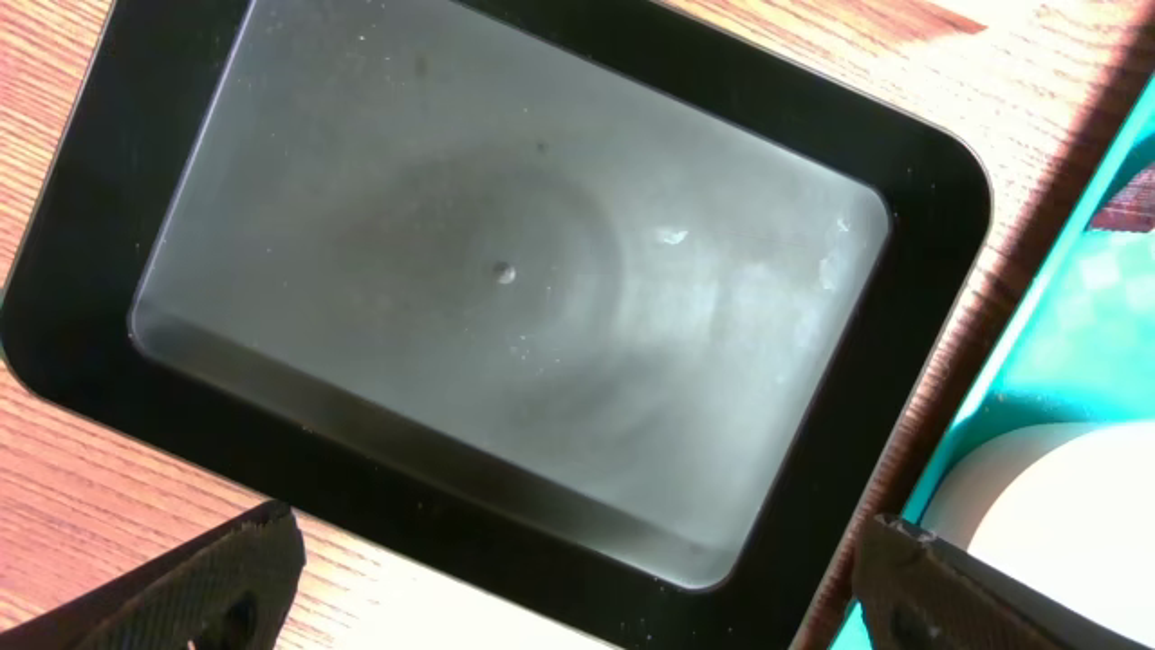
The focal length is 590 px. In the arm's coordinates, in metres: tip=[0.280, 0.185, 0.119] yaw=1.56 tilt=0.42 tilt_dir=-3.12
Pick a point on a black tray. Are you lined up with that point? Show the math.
Black tray: pixel (78, 362)
Spot straight below the gripper: (581, 403)
Offset right in the picture ≈ -0.175 m
Offset up in the picture ≈ 0.016 m
Picture right, in the arm's axes = (cos(yaw), sin(yaw)) = (cos(1.56), sin(1.56)) = (0.011, 1.000)
Picture up, in the arm's axes = (-sin(yaw), cos(yaw)) = (-1.000, 0.011)
Move = offset right * picture right + offset up * picture up = -0.175 * (0.011, 1.000) + 0.016 * (-1.000, 0.011) = (-0.018, -0.175) m
New position = tip + move = (0.280, 0.185) + (-0.018, -0.175) = (0.262, 0.010) m
Length of the move = sqrt((-0.018)^2 + (-0.175)^2) = 0.176 m
Lined up (within 0.02 m)? 0.176 >= 0.02, so no
